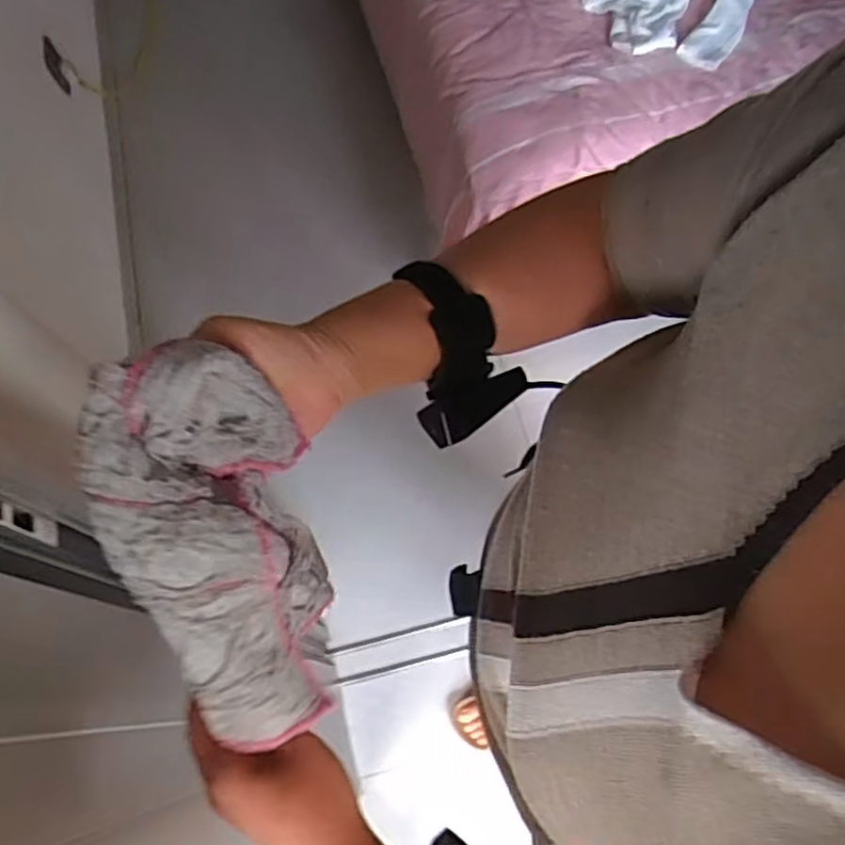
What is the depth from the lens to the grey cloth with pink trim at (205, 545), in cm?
35.2
